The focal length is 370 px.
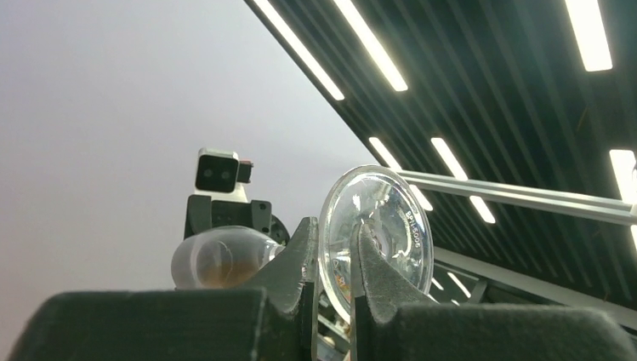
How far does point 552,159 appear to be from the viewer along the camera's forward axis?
227.4 cm

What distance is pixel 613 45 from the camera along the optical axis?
5.216 feet

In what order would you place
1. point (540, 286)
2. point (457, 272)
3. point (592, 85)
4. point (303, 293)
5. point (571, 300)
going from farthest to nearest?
point (457, 272)
point (540, 286)
point (571, 300)
point (592, 85)
point (303, 293)

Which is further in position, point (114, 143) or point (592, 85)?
point (592, 85)

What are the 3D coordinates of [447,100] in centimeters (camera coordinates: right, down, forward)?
(87.5, -54.3, 244.6)

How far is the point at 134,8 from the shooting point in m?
0.665

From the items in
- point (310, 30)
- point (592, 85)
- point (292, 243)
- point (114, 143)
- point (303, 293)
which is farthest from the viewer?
point (310, 30)

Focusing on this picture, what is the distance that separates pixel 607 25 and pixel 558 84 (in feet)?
1.237

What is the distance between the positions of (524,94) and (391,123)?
116.1cm

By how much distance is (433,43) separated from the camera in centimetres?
219.0

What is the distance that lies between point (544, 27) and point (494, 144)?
94.6 centimetres

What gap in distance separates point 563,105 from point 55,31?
2221mm

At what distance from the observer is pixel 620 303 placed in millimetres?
3152

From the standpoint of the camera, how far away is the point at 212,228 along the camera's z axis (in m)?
0.346

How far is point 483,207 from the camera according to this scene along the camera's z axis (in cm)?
324.9

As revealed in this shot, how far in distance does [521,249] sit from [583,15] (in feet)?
8.306

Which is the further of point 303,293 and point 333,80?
point 333,80

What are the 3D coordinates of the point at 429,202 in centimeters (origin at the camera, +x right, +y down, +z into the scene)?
(117.3, 23.0, 384.4)

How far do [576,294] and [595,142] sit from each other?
219.2cm

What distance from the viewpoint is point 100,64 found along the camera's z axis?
64.8 centimetres

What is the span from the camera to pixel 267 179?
846 mm

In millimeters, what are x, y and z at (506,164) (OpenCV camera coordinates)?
(1360, -114, 2589)

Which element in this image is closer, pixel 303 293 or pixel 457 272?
pixel 303 293
